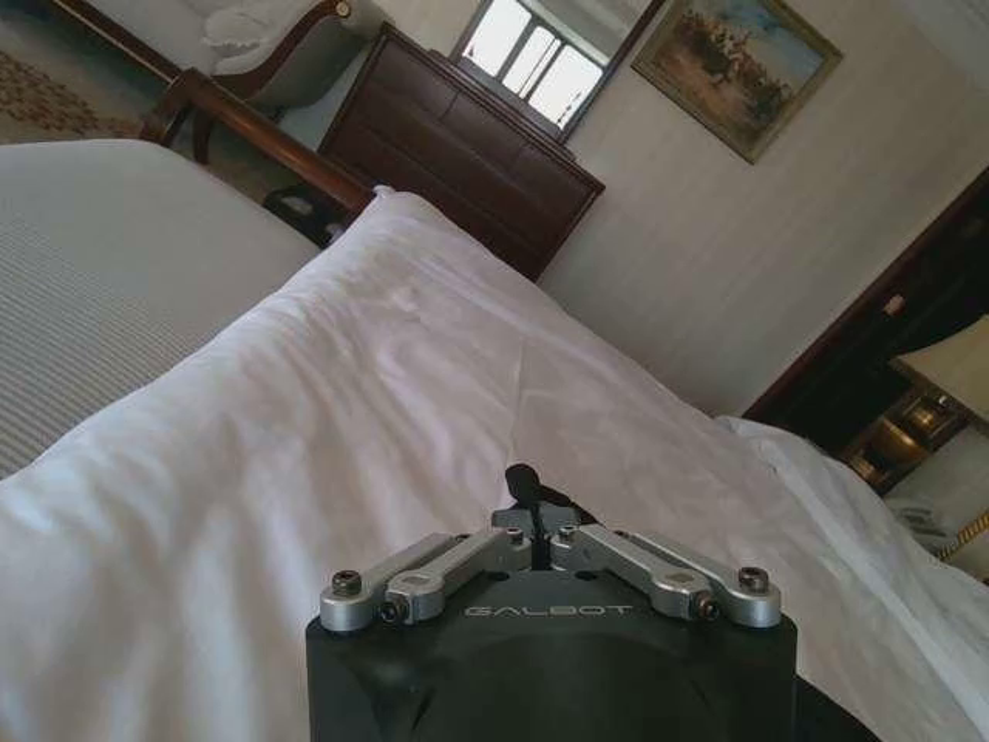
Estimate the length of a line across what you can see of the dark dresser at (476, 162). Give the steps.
Real span ≈ 113.2 cm
Endpoints: (353, 89), (577, 221)
Span in pixels = sqrt((577 - 353)^2 + (221 - 89)^2) = 260 px
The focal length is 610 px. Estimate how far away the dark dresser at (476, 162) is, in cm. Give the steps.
Depth = focal length * real span / span in pixels = 610 * 113.2 / 260 = 265.6 cm
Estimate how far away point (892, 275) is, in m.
3.172
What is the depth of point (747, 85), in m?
2.953
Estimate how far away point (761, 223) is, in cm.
321.9
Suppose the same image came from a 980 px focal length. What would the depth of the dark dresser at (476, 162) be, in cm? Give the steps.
Depth = focal length * real span / span in pixels = 980 * 113.2 / 260 = 426.7 cm
